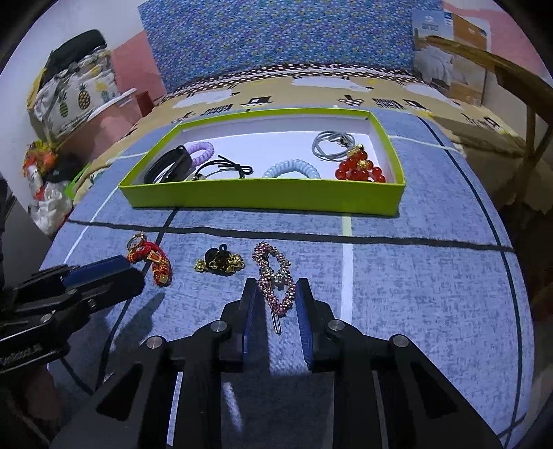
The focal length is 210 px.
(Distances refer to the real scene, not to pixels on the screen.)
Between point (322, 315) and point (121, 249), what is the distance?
189mm

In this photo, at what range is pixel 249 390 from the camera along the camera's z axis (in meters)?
0.090

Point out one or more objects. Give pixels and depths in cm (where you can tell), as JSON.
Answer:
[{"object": "mat", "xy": [414, 276], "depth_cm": 11.6}, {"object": "pink rhinestone hair clip", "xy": [276, 276], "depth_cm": 13.2}, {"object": "green box", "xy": [263, 198], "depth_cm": 16.2}, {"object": "red cord keychain", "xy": [151, 259]}]

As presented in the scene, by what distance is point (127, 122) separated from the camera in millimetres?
812

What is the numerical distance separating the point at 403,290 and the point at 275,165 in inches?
5.99

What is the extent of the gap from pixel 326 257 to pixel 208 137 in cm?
25.2

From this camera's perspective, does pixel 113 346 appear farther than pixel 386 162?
No

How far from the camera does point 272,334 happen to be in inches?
4.32

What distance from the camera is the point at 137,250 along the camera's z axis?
0.159 metres

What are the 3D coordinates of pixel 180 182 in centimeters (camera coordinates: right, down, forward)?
(-8.0, -4.2, 16.3)

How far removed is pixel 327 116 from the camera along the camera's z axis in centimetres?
23.3

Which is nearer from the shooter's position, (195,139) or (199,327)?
(199,327)

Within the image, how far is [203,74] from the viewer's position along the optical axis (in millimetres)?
1039

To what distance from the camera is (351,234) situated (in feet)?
0.476

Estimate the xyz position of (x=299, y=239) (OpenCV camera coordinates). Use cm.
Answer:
(1.7, 0.5, 14.8)

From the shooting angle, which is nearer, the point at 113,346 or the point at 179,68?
the point at 113,346

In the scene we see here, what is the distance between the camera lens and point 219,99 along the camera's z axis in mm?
696

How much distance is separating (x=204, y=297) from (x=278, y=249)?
0.060 metres
